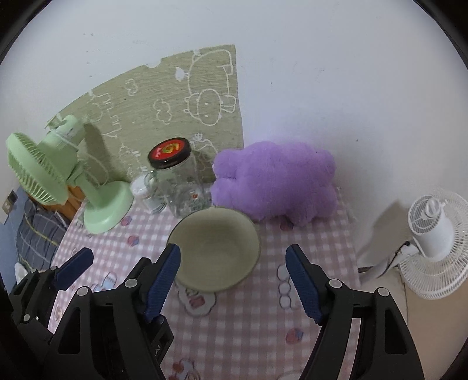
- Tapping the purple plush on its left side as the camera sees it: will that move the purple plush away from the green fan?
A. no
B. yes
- B.
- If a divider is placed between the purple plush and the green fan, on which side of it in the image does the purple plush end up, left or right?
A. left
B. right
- B.
